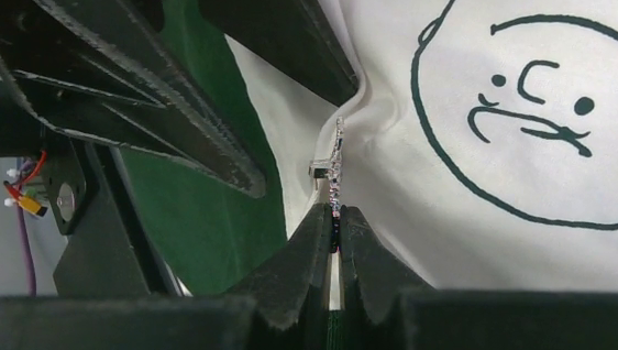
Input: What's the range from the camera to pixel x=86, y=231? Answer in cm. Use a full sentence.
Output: Looking through the camera, pixel x=86, y=231 is about 38.7 cm away.
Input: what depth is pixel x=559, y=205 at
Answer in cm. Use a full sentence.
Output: In this image, the depth of pixel x=559, y=205 is roughly 13.7 cm.
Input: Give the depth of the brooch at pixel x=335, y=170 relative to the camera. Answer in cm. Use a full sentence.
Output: The camera depth at the brooch at pixel x=335, y=170 is 15.3 cm.
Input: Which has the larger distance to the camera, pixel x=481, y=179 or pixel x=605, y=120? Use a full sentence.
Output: Comparing pixel x=481, y=179 with pixel x=605, y=120, the object at greater depth is pixel x=481, y=179.
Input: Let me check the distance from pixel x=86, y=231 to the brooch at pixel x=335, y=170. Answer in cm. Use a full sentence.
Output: distance from pixel x=86, y=231 to the brooch at pixel x=335, y=170 is roughly 29.9 cm
